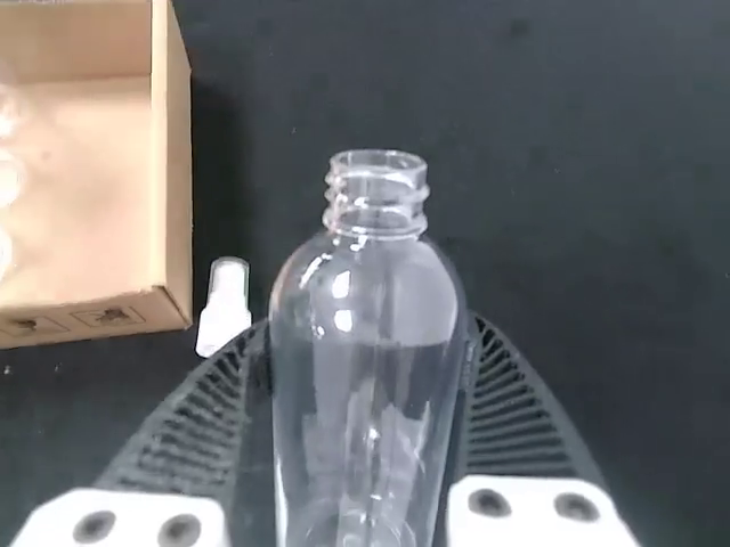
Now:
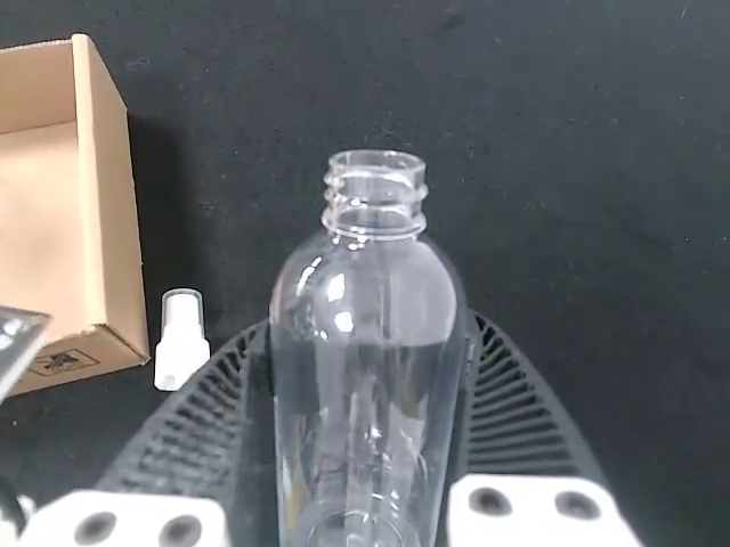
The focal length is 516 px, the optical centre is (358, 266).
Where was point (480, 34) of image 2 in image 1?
[545, 44]
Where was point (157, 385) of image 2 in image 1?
[198, 351]
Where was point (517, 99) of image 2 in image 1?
[574, 114]
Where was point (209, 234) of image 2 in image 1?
[260, 207]
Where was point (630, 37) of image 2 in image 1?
[691, 67]
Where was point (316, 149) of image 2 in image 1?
[372, 139]
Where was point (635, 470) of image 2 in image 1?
[645, 488]
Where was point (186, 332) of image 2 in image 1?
[230, 301]
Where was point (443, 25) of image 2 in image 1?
[509, 30]
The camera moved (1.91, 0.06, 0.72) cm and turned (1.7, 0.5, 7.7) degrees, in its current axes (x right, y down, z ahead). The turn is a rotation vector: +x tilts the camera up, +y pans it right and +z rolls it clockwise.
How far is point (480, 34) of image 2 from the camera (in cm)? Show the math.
In image 1: (545, 44)
Lens distortion: small
Without the rotation = (545, 44) rotated by (-1.7, -0.5, -7.7) degrees = (508, 40)
Shift in x = 508 - 480 = 28 px
Pixels from centre = 508 - 358 = 150 px
Depth = (focal length * move right - pixels from centre * move ahead) / shift = (516 * 1.91 - 150 * 0.72) / 28 = (985.56 - 108) / 28 = 877.56 / 28 = 31.3 cm
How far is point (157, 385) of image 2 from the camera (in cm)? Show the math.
In image 1: (198, 351)
Lens distortion: small
Without the rotation = (198, 351) rotated by (-1.7, -0.5, -7.7) degrees = (206, 388)
Shift in x = 206 - 157 = 49 px
Pixels from centre = 206 - 358 = -152 px
Depth = (focal length * move right - pixels from centre * move ahead) / shift = (516 * 1.91 - (-152) * 0.72) / 49 = (985.56 - (-109.44)) / 49 = 1095 / 49 = 22.3 cm
